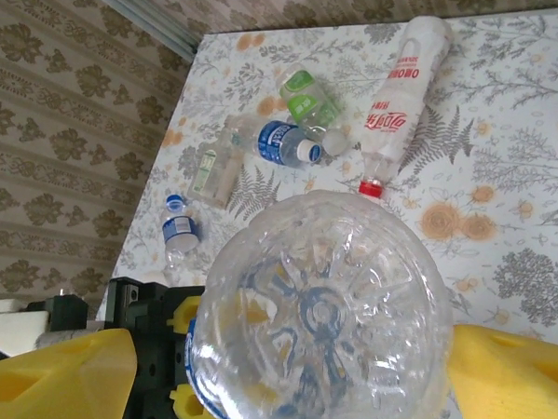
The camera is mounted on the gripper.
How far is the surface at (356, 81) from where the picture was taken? around 21.6 inches
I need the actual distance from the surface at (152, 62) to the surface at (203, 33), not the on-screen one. around 5.3 inches
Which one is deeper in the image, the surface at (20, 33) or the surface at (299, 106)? the surface at (20, 33)
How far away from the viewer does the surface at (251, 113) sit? around 26.3 inches
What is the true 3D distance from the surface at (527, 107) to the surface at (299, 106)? around 11.2 inches
